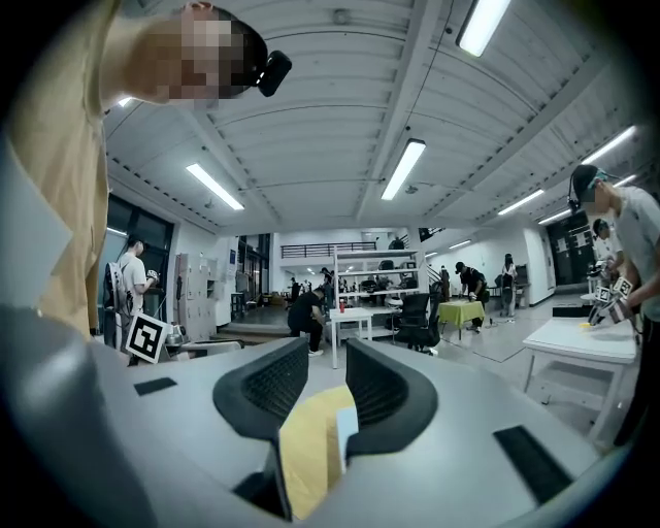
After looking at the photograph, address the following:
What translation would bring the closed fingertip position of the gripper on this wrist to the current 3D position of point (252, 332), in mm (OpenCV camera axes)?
(-1796, 1621, 3181)

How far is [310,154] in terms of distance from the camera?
1.953 meters

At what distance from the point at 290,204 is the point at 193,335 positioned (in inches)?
137.06

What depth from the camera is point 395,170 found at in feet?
5.855

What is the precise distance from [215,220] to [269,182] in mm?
2442

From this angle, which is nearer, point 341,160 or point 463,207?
point 341,160

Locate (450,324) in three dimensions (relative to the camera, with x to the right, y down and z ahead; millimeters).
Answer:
(3148, 1617, 3269)

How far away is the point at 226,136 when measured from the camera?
144.3 cm

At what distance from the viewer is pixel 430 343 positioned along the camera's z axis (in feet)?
5.407

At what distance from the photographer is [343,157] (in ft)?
6.673

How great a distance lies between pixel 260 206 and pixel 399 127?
2.770m

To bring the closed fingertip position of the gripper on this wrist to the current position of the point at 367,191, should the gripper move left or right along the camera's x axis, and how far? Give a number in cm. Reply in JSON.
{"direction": "right", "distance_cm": 70.0}

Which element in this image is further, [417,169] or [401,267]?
[401,267]

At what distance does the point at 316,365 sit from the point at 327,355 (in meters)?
0.387

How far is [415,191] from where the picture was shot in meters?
2.195

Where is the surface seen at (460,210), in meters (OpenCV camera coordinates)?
(3.650, -1.412, 3.435)

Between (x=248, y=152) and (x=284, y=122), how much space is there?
72.2 cm

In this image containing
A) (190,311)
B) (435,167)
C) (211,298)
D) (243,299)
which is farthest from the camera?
(243,299)

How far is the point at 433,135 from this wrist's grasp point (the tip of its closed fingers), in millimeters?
2621

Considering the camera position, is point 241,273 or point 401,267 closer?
point 401,267

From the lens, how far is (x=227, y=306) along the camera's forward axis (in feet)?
12.134

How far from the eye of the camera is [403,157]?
1536 millimetres

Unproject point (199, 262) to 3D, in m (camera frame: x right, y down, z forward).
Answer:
(-2.934, 0.013, 2.958)

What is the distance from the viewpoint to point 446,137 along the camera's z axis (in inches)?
57.93

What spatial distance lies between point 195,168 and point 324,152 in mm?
1713

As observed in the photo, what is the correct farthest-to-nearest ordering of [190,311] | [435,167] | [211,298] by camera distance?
[211,298]
[190,311]
[435,167]

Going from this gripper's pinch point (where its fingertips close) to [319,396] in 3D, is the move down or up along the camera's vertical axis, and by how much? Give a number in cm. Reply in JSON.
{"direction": "down", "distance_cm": 52.8}
